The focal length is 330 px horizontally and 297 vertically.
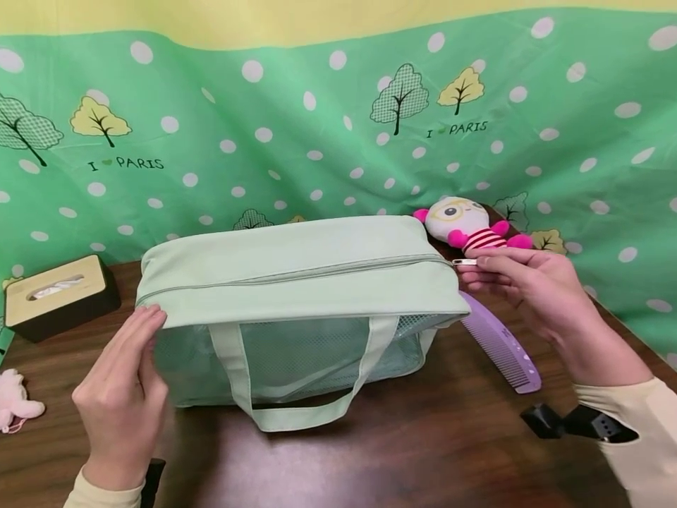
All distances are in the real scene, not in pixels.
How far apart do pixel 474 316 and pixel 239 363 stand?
41.7 centimetres

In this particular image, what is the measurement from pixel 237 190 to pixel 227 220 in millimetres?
75

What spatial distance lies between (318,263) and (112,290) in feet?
1.641

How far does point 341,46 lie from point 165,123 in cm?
28.4

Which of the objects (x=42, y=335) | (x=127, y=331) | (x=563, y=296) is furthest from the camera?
(x=42, y=335)

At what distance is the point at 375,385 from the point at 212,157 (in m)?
0.478

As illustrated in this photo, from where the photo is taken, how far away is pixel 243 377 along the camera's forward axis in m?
0.327

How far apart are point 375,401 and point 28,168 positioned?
2.096 feet

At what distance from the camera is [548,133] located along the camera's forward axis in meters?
0.596

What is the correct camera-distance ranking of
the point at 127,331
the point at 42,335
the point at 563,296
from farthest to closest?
the point at 42,335 → the point at 563,296 → the point at 127,331

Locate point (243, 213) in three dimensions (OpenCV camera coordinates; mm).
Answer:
(-195, -93, 660)

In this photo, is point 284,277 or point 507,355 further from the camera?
point 507,355

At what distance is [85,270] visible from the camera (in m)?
0.550

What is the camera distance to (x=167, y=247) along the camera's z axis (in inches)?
13.58

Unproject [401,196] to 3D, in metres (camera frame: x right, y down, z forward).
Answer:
(0.136, -0.141, 0.748)

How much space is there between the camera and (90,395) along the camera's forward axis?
226 millimetres

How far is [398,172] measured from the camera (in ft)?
2.261

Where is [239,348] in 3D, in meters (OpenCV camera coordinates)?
(-0.093, 0.098, 0.297)

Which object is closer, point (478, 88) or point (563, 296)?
point (563, 296)

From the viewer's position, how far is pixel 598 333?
30.3 centimetres

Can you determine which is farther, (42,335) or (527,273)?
(42,335)

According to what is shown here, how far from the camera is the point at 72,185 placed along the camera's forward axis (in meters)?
0.484

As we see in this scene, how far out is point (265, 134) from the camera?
49.0cm
